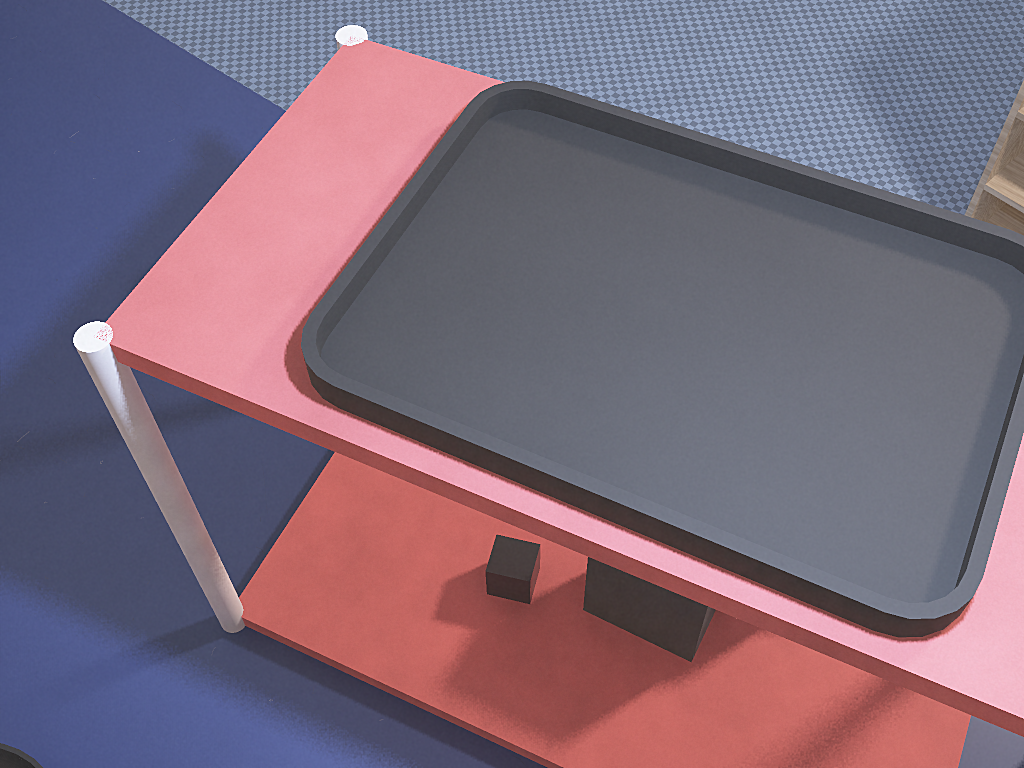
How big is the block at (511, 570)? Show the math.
Real size ≈ 4.1 cm
Endpoints: (505, 598), (519, 539)
Size in pixels = √((519 - 505)² + (598 - 539)²) = 61 px
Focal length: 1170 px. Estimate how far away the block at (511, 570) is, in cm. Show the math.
Distance = focal length × real size / size in pixels = 1170 × 4.1 / 61 = 78.6 cm
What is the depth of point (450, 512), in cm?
79.9
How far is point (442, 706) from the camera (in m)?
0.720
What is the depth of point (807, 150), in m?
2.284
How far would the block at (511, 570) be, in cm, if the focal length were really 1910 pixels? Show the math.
Distance = focal length × real size / size in pixels = 1910 × 4.1 / 61 = 128.4 cm
